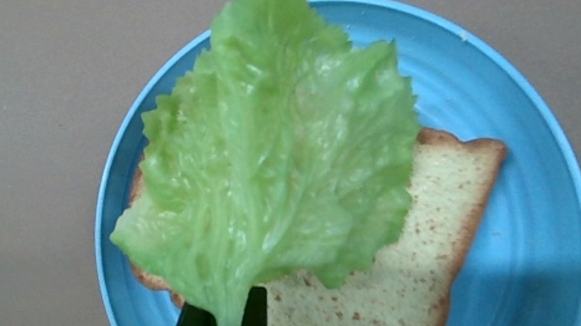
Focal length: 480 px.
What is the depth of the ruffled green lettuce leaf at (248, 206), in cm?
14.3
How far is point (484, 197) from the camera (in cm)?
18.3
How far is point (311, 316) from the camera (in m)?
0.19
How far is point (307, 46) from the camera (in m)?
0.15
